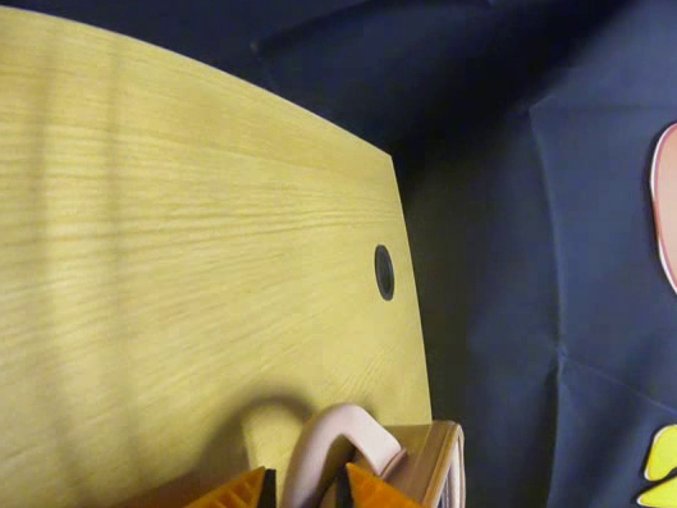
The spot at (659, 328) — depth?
0.346 meters
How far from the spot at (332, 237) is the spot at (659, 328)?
0.390 meters
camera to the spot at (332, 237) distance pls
0.269 meters
